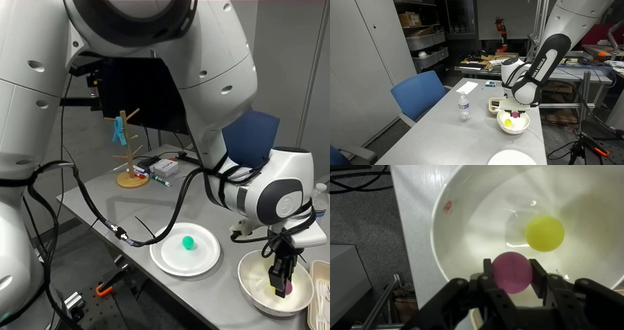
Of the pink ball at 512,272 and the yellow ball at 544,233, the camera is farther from the yellow ball.
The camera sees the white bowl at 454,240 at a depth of 0.18 metres.
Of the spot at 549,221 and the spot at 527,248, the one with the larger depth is the spot at 527,248.
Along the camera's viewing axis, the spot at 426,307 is 0.09 metres out.
